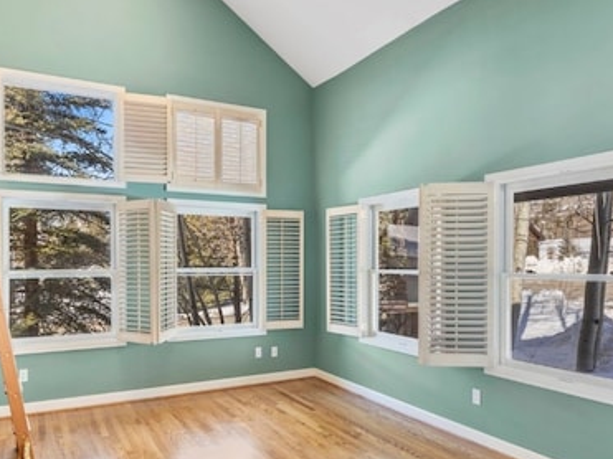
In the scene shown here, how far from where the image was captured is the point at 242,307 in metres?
5.28

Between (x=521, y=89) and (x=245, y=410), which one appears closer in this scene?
(x=521, y=89)

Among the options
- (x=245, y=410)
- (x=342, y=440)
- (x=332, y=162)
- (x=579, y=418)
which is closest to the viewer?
(x=579, y=418)

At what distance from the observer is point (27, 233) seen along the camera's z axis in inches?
166

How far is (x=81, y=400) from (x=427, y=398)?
10.2 ft

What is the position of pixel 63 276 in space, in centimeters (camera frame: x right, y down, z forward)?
(-228, 44, 434)

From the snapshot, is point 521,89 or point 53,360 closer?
point 521,89

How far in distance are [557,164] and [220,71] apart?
11.3 ft

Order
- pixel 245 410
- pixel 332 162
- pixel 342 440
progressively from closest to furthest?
pixel 342 440
pixel 245 410
pixel 332 162

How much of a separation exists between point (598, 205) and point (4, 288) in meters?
4.60

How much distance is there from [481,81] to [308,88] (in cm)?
243

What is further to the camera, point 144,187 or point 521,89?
point 144,187

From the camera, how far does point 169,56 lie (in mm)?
4953

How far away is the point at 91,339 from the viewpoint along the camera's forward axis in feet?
14.3

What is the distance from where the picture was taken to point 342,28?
15.8 feet

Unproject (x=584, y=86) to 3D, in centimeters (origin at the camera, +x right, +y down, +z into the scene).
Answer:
(167, -85, 313)

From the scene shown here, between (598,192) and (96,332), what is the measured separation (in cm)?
423

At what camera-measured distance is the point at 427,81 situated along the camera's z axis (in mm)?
4257

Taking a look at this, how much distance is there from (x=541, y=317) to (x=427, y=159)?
1574 mm

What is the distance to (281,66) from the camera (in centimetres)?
560

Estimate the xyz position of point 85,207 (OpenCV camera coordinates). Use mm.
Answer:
(-2105, -203, 4466)

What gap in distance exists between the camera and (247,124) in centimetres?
532

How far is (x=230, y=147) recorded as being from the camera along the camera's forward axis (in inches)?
204
